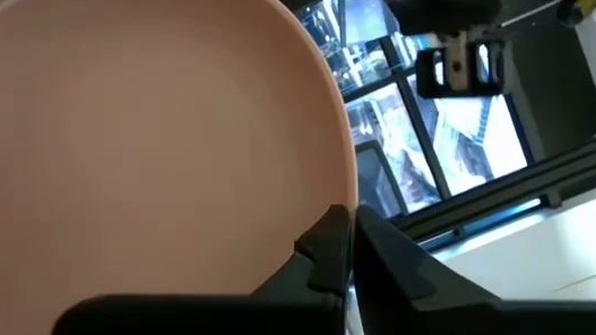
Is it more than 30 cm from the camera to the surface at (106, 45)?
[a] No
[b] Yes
a
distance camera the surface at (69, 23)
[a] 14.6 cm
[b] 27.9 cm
a
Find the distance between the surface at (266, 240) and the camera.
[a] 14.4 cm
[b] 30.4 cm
a
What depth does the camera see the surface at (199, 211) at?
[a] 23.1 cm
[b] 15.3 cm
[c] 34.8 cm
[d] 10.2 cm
b
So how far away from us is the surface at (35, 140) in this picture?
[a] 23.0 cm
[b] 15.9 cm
b
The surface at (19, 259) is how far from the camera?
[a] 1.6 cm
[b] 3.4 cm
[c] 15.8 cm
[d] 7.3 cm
c
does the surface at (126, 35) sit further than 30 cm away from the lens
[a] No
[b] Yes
a
